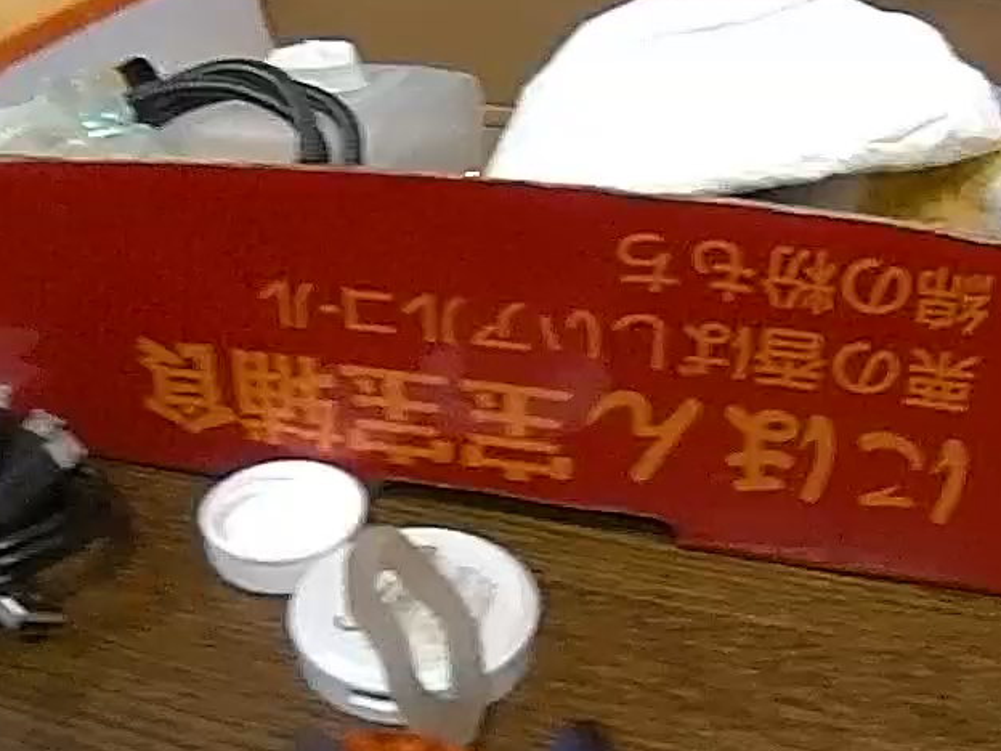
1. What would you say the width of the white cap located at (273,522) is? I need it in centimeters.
About 3.0 cm.
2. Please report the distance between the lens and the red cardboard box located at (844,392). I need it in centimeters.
Roughly 18.4 cm.
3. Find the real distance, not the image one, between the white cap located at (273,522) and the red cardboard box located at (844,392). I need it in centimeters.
My estimate is 10.2 cm.
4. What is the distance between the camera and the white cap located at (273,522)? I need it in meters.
The camera is 0.214 m from the white cap located at (273,522).
